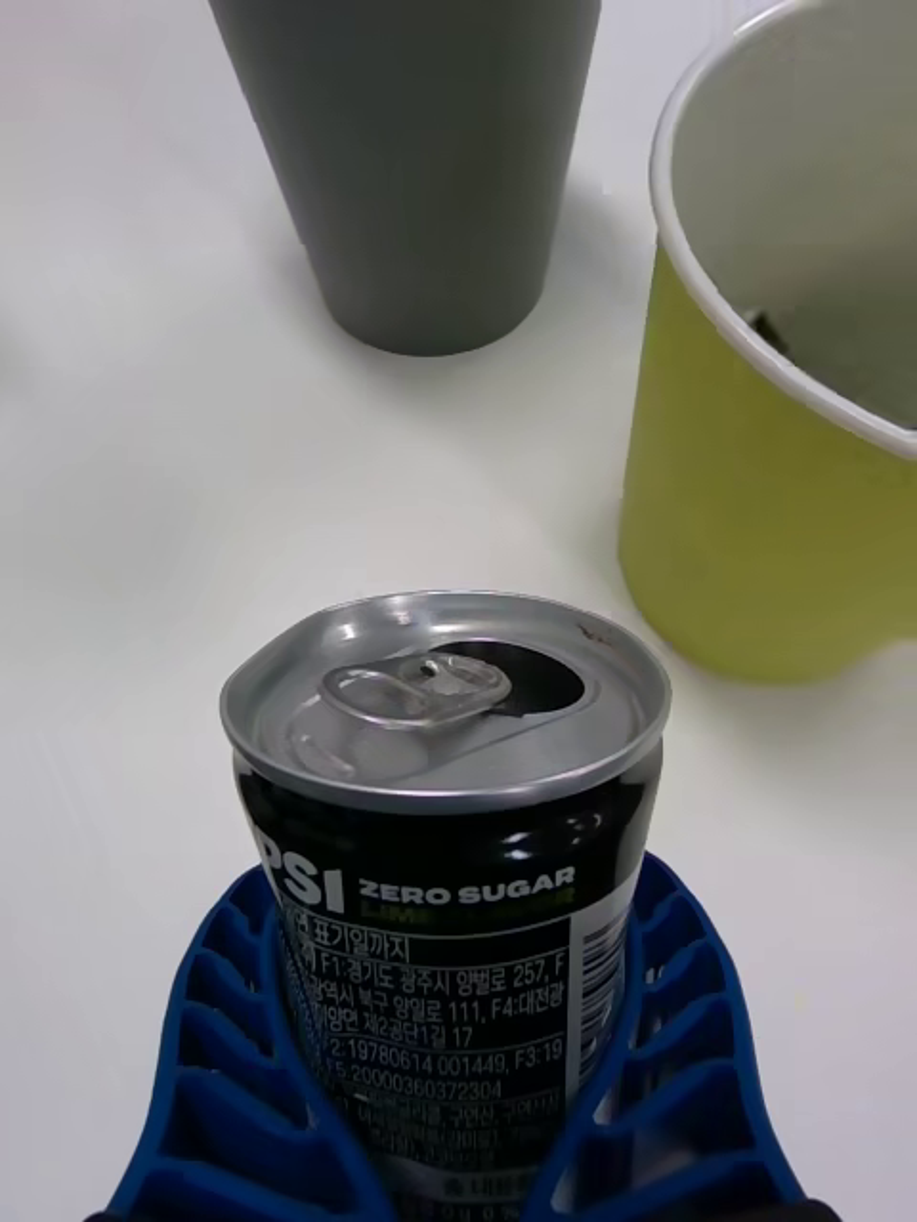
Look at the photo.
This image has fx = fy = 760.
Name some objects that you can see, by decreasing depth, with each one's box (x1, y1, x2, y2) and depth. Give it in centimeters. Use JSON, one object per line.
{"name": "gray cup", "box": [212, 0, 602, 355], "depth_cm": 33.9}
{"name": "yellow-green paper cup", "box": [621, 0, 917, 682], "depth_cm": 24.3}

